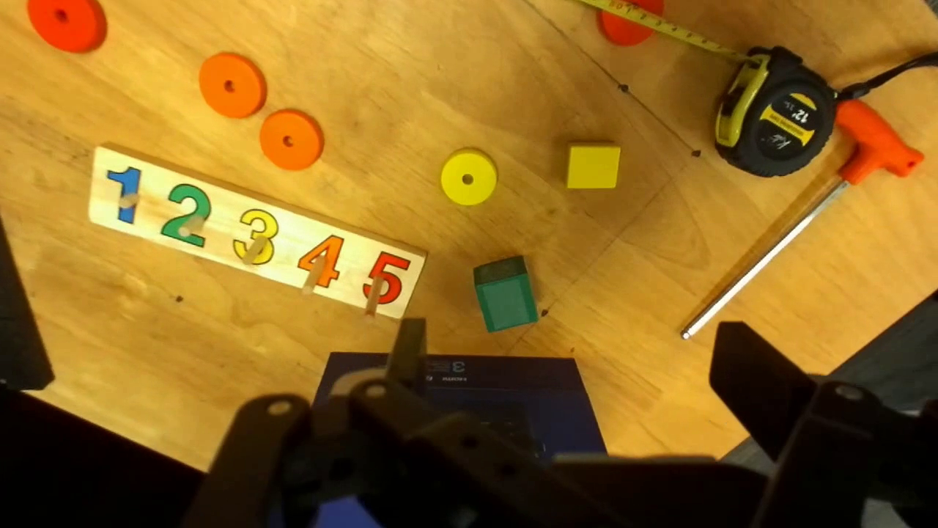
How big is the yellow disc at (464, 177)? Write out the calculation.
Real size ≈ 3.6 cm
Opposite edges: (440, 177), (497, 177)
Size in pixels = 497 - 440 = 57 px
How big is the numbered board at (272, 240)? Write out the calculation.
Real size ≈ 21.8 cm
Opposite edges: (91, 180), (414, 287)
Size in pixels = √((414 - 91)² + (287 - 180)²) = 340 px
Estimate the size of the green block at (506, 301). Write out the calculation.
Real size ≈ 4.8 cm
Opposite edges: (497, 261), (513, 327)
Size in pixels = √((513 - 497)² + (327 - 261)²) = 68 px
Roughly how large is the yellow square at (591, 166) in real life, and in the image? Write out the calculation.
Real size ≈ 3.3 cm
Opposite edges: (567, 165), (617, 168)
Size in pixels = √((617 - 567)² + (168 - 165)²) = 50 px
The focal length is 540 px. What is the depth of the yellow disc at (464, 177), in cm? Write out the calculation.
Depth = focal length · real size / size in pixels = 540 · 3.6 / 57 = 34.1 cm
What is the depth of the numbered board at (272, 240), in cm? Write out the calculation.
Depth = focal length · real size / size in pixels = 540 · 21.8 / 340 = 34.6 cm
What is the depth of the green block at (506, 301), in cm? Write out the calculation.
Depth = focal length · real size / size in pixels = 540 · 4.8 / 68 = 38.1 cm
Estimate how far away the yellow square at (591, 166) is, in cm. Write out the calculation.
Depth = focal length · real size / size in pixels = 540 · 3.3 / 50 = 35.6 cm
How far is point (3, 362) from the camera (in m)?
0.407
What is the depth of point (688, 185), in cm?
36.6
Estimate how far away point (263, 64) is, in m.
0.321
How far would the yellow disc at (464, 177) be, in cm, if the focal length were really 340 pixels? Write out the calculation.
Depth = focal length · real size / size in pixels = 340 · 3.6 / 57 = 21.5 cm
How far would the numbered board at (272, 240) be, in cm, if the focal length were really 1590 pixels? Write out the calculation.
Depth = focal length · real size / size in pixels = 1590 · 21.8 / 340 = 101.9 cm
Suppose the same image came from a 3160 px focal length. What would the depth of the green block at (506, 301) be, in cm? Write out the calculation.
Depth = focal length · real size / size in pixels = 3160 · 4.8 / 68 = 223.1 cm
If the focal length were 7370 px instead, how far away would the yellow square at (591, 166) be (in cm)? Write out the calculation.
Depth = focal length · real size / size in pixels = 7370 · 3.3 / 50 = 486.4 cm
